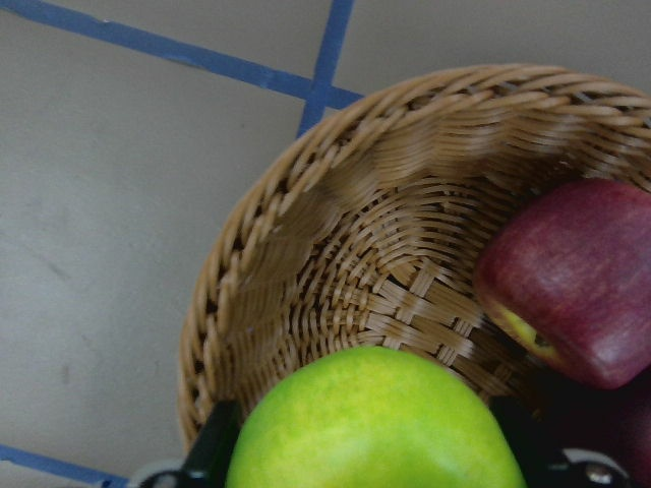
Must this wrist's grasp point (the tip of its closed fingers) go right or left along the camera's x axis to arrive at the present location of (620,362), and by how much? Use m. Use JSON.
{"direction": "right", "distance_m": 0.093}

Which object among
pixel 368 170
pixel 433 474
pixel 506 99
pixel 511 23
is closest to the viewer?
pixel 433 474

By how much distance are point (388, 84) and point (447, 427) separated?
0.164 meters

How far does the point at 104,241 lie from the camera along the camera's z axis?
24.4 centimetres

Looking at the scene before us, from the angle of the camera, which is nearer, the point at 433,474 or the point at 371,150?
the point at 433,474

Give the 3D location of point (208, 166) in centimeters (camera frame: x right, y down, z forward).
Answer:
(-6.0, -3.9, 23.7)

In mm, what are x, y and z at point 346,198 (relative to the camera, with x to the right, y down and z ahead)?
(8, -21, 215)

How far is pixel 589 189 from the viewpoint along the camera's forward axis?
0.180 metres

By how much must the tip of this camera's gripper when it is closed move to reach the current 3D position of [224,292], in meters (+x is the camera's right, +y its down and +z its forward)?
(-0.050, -0.040, 0.015)

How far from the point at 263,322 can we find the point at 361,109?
0.356 feet

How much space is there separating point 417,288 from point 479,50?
0.388ft

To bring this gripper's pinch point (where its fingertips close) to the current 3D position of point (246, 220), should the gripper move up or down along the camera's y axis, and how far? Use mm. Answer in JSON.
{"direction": "up", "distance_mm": 66}

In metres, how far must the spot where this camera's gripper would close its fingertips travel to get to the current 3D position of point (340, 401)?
0.039

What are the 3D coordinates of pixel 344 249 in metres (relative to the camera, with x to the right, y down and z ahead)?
(0.008, 0.003, 0.230)

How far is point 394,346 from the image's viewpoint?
24.2 centimetres

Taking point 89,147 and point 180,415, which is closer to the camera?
point 180,415

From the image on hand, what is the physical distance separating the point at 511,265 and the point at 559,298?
0.067 ft

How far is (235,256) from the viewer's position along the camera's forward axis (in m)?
0.174

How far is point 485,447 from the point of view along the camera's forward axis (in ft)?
0.379

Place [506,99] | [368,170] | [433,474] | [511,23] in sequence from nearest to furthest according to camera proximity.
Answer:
[433,474] → [506,99] → [368,170] → [511,23]

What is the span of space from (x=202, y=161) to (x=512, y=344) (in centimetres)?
18.1

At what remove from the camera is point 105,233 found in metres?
0.243

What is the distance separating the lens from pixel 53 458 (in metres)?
0.266

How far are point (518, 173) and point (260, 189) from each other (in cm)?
12.2

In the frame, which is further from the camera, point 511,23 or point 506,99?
point 511,23

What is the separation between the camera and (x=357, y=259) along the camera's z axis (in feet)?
0.767

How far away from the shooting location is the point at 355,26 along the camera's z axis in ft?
0.736
